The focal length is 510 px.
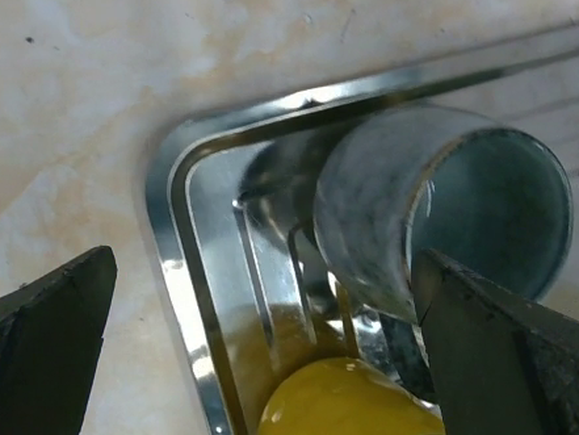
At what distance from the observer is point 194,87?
0.235 metres

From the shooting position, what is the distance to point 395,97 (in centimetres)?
26.5

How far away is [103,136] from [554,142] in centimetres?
25.7

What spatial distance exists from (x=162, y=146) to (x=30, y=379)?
5.68 inches

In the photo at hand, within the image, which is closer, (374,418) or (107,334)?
(374,418)

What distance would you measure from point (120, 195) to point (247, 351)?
10.2cm

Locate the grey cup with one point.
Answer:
(431, 210)

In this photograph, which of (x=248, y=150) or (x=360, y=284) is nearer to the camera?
(x=360, y=284)

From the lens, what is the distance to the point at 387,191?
18.9 cm

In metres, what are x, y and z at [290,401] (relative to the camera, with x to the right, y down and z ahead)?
(0.000, 0.089, 0.252)

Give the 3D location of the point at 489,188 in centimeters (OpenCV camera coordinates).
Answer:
(9.3, -1.4, 24.3)

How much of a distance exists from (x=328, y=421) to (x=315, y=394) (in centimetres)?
2.1

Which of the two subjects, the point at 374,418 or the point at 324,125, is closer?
the point at 374,418

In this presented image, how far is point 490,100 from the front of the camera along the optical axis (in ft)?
0.955

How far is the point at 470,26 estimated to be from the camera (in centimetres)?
28.0

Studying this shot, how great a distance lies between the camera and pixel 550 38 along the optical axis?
0.292 m

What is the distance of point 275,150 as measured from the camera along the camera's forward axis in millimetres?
253

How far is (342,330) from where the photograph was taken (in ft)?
0.928
